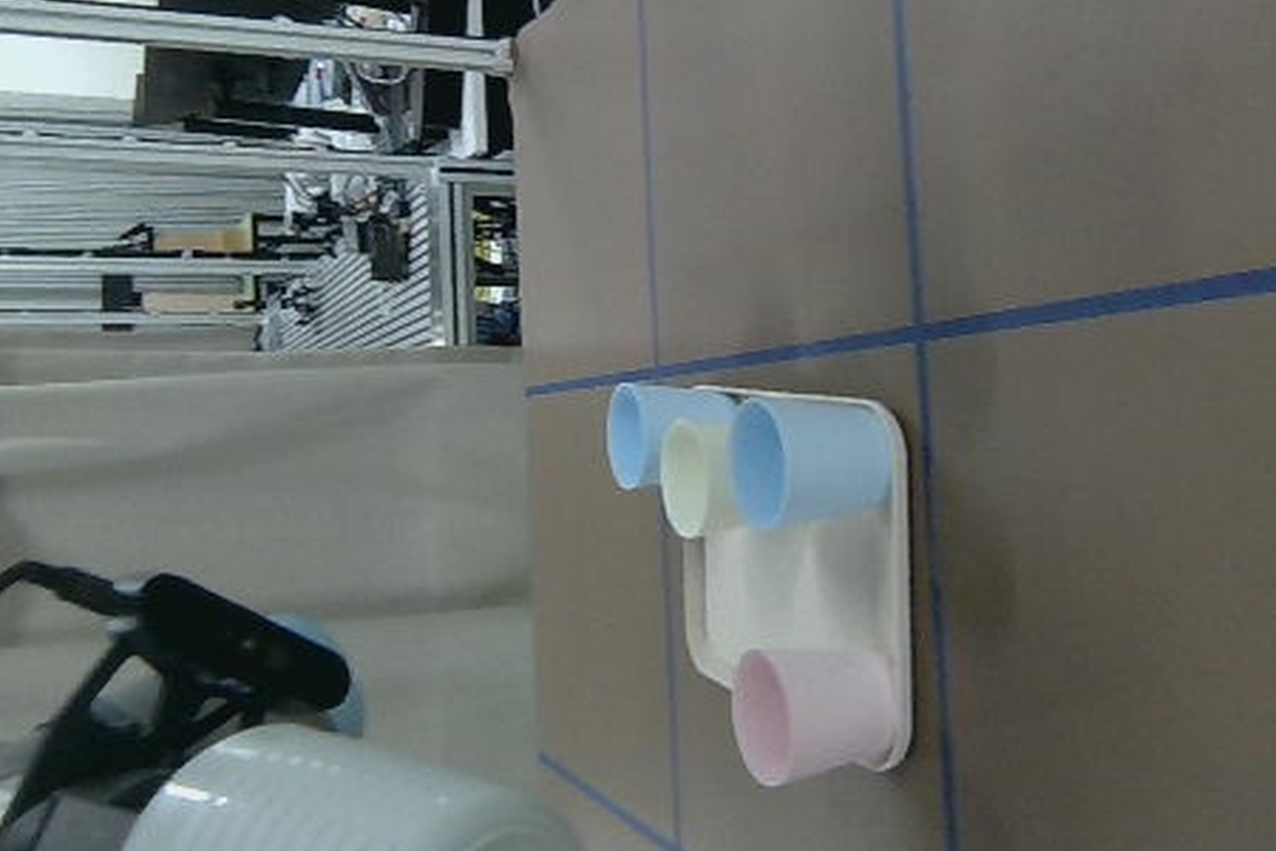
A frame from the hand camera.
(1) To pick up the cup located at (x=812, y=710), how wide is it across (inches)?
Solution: Approximately 2.6 inches.
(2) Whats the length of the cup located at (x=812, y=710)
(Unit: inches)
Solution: Around 3.8 inches, longest side.
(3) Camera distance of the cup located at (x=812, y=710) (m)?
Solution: 0.724 meters.
